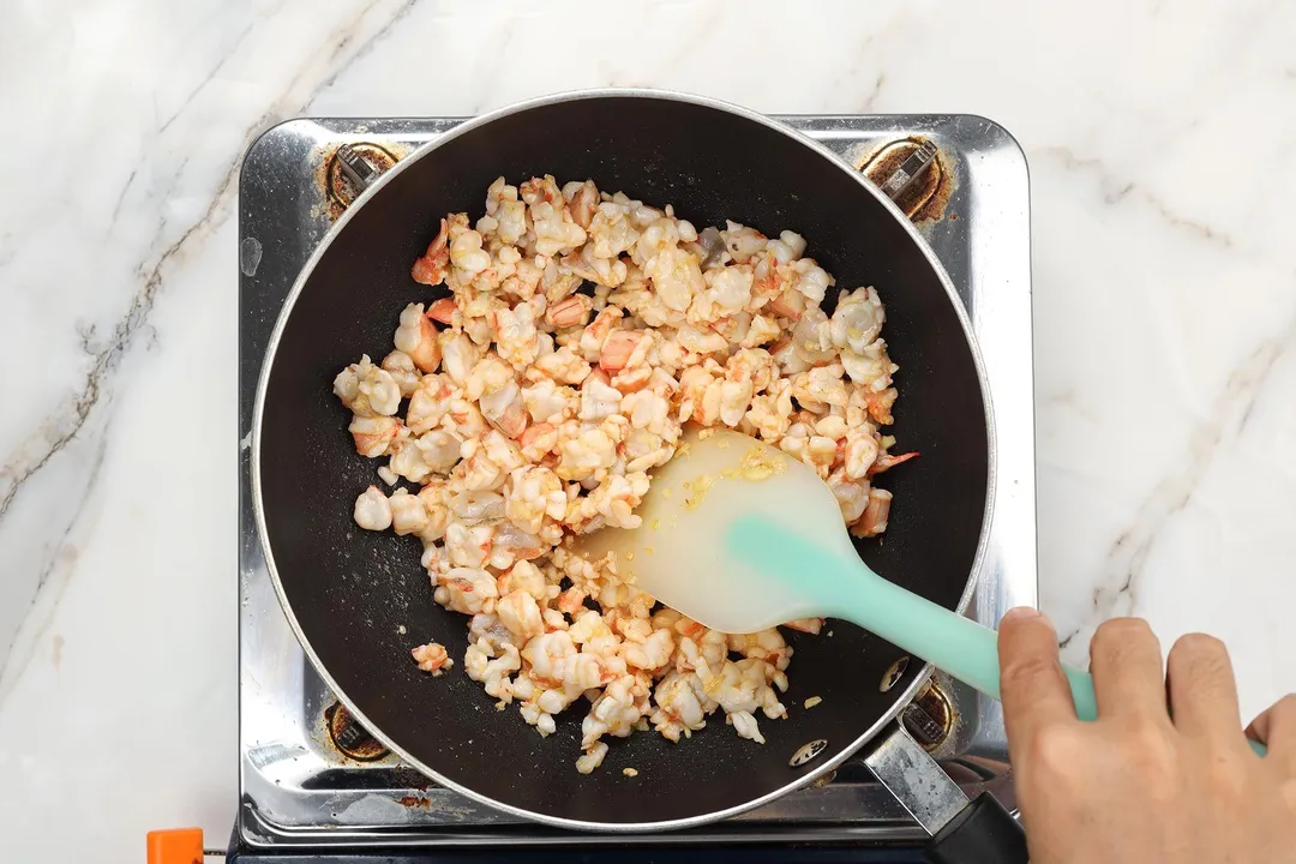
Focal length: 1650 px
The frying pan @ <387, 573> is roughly 0.260 m across.
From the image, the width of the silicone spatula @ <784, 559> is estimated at 0.059 m.
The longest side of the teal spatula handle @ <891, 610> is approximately 0.188 m.
